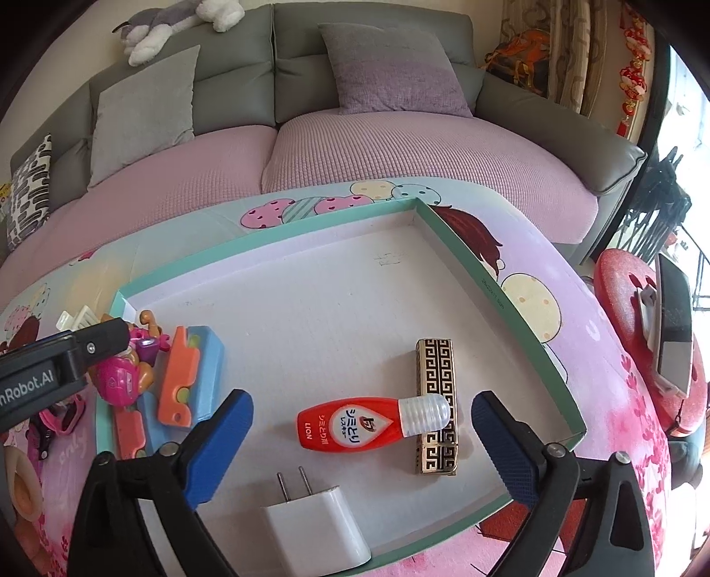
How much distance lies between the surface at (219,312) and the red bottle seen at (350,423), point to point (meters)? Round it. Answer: ~0.14 m
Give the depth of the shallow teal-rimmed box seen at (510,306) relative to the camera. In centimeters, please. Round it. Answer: ~16 cm
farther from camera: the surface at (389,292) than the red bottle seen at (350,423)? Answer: Yes
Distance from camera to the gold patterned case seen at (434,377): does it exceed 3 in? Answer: Yes
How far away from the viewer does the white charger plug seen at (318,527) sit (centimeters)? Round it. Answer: ~9 cm
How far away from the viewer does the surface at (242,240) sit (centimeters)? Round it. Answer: ~20 cm
